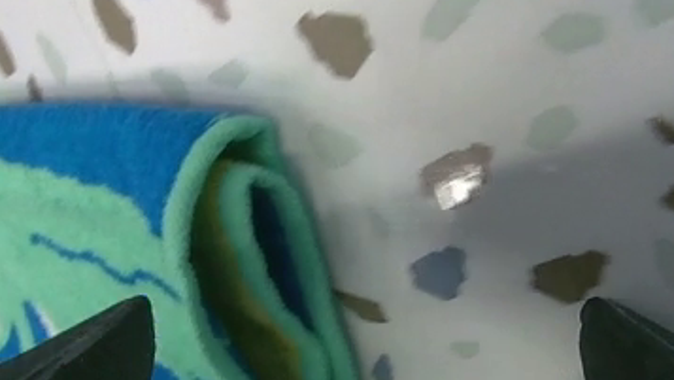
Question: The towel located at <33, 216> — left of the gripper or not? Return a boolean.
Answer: true

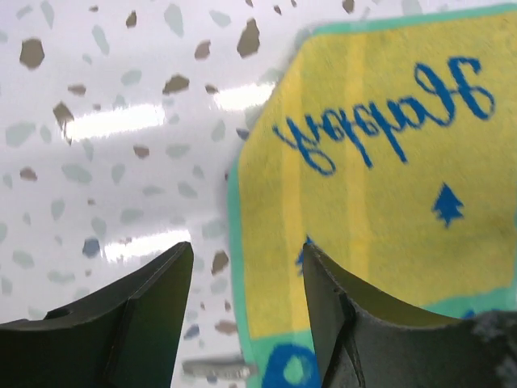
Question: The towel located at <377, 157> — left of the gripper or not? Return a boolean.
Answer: false

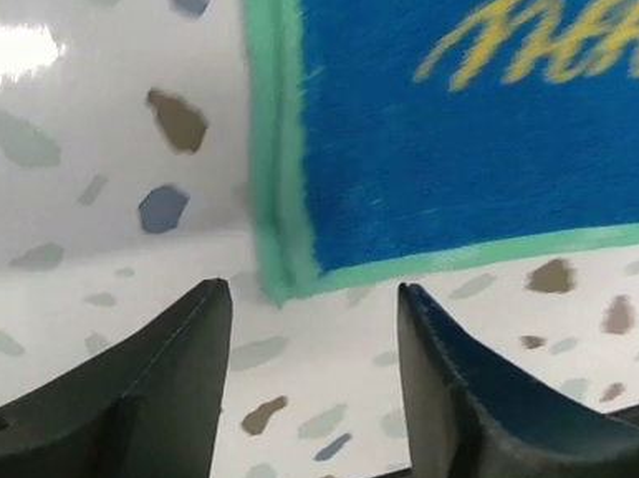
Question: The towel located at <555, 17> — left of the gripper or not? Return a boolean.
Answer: false

